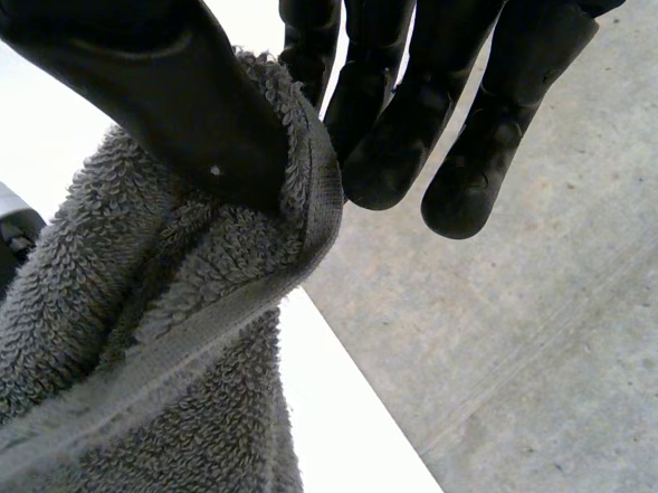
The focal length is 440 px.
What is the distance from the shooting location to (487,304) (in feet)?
2.43

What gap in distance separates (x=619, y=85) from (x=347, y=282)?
0.58 m

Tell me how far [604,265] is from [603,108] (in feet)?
0.83

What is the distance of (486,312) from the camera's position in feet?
2.42

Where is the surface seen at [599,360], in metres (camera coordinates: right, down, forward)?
(0.380, 0.160, 0.625)

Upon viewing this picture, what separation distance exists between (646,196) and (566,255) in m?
0.13

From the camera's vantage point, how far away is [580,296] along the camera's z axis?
0.66 meters

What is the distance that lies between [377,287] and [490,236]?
23.9 cm

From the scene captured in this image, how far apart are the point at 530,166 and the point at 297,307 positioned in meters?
0.51

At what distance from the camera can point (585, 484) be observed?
0.60 meters

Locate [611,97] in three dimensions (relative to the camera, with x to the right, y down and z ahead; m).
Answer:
(0.447, -0.235, 0.699)

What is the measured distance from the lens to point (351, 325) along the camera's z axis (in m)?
0.90

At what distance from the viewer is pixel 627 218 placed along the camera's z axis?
0.65 m

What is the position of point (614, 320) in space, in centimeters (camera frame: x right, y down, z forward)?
(40.2, 10.4, 62.5)

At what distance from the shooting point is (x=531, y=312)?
27.38 inches

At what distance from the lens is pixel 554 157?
730 millimetres

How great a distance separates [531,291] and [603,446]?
0.23 meters

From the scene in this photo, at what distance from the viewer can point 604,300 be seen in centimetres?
63.9
